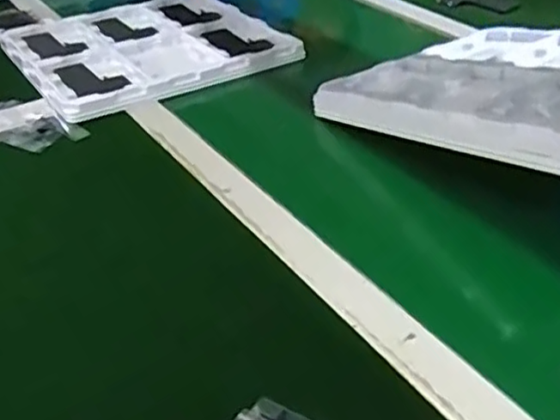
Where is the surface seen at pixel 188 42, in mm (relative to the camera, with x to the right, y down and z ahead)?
(-125, -227, 902)

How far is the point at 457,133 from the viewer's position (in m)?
0.546

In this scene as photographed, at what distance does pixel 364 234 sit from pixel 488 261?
0.167m

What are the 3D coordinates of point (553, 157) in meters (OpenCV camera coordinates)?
(0.195, -0.037, 0.480)

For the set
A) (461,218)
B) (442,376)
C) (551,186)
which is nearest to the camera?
(442,376)

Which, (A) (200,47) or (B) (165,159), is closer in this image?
(B) (165,159)

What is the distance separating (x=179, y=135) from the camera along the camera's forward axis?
67.9cm

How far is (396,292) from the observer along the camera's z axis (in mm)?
850

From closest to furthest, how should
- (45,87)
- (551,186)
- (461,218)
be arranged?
1. (551,186)
2. (461,218)
3. (45,87)

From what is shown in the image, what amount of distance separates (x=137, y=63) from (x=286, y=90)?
0.210 meters

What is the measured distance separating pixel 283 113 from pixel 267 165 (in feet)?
0.362

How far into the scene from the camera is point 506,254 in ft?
2.347

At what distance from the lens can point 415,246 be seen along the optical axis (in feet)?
2.660

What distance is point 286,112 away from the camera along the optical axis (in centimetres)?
97.0

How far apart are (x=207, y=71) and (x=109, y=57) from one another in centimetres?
16.3

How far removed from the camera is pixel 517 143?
1.644 feet

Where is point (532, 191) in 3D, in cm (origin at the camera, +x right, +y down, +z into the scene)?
(24.2, -1.8, 64.4)

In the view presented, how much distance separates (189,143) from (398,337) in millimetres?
315

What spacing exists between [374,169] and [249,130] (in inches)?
10.10

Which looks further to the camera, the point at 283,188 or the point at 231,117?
the point at 283,188

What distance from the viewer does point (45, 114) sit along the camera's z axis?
2.484 ft

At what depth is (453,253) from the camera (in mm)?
774

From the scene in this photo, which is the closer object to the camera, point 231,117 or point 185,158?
point 185,158
